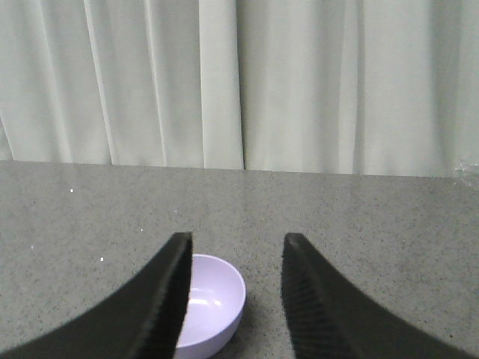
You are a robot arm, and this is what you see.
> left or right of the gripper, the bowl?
Left
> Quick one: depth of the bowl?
44.0 cm
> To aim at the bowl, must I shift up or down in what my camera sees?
Down
